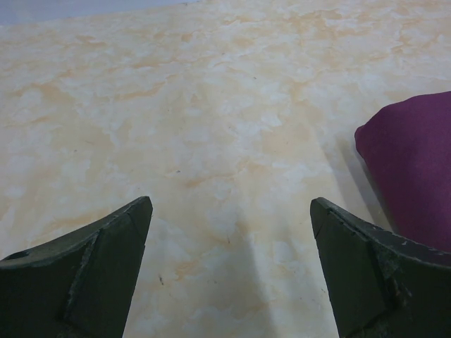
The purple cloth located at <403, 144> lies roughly 0.130 meters from the fingertips.
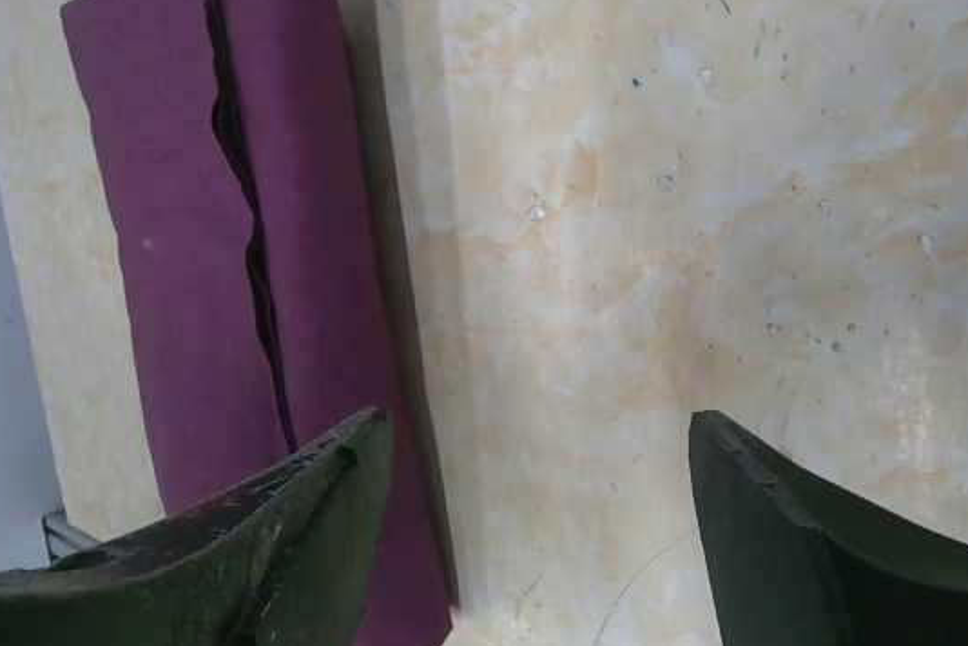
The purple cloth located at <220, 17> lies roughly 0.227 meters from the fingertips.
